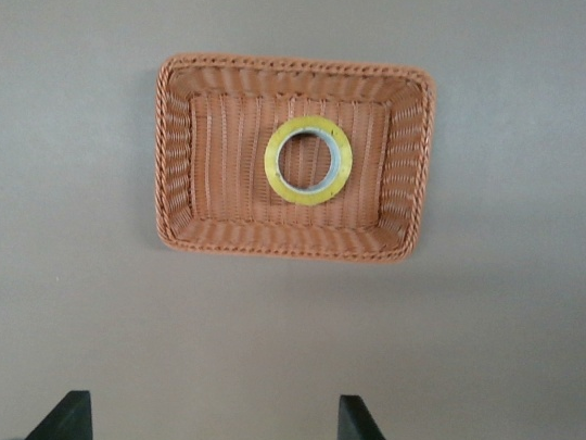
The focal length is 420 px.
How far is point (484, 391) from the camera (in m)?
0.67
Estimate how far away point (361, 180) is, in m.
0.60
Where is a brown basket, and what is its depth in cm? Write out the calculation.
Location: (223, 104)
Opposite edges: (156, 149), (428, 166)
Apparent span = √((428 - 156)² + (166 - 149)²) = 273 px
Real span ≈ 34.7 cm
Depth = focal length · real span / apparent span = 420 · 34.7 / 273 = 53.4 cm
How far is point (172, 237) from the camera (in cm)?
56.6
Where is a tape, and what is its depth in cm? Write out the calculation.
Location: (319, 126)
Opposite edges: (264, 160), (352, 160)
Apparent span = 352 - 264 = 88 px
Real span ≈ 11.4 cm
Depth = focal length · real span / apparent span = 420 · 11.4 / 88 = 54.4 cm
